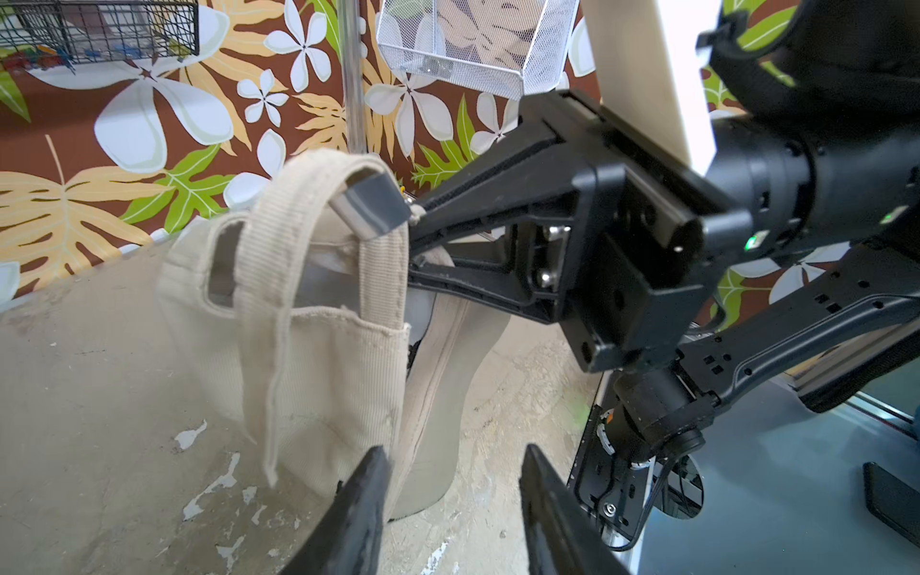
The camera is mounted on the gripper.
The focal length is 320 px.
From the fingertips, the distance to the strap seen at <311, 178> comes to 9 cm.
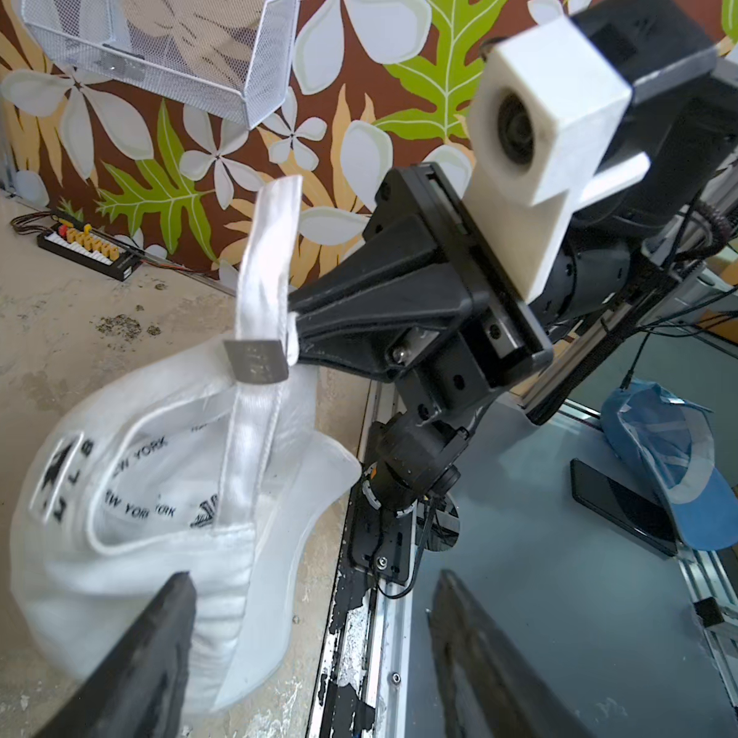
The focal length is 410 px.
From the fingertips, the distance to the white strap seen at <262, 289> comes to 8 cm.
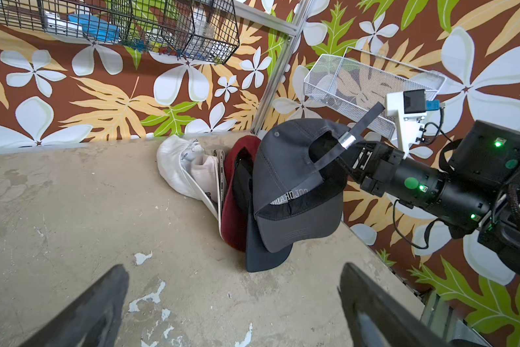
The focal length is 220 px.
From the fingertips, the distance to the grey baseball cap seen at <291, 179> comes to 26 cm.
